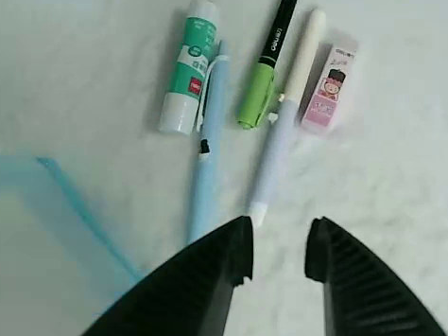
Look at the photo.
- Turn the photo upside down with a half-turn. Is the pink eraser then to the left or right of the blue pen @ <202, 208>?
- left
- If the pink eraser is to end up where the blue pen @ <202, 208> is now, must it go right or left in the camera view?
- left
